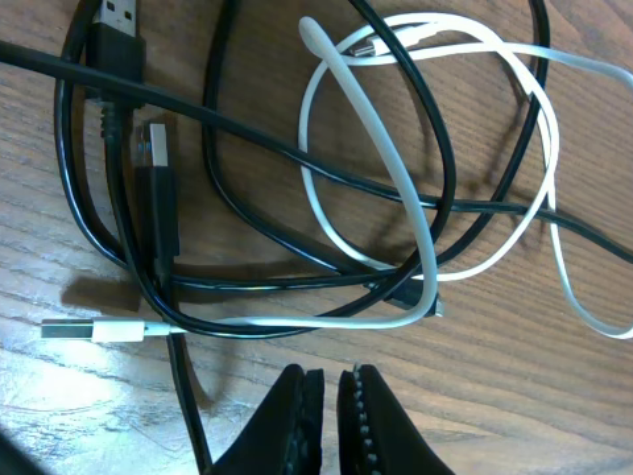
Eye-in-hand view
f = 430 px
By how much should the gripper move forward to bring its tips level with the white plug at pixel (73, 329)? Reply in plain English.
The white plug at pixel (73, 329) lies ahead of the gripper tips, along the gripper axis, by 0.032 metres.
gripper axis vs the white plug at pixel (73, 329): inside 0.041 metres? (yes/no)
No.
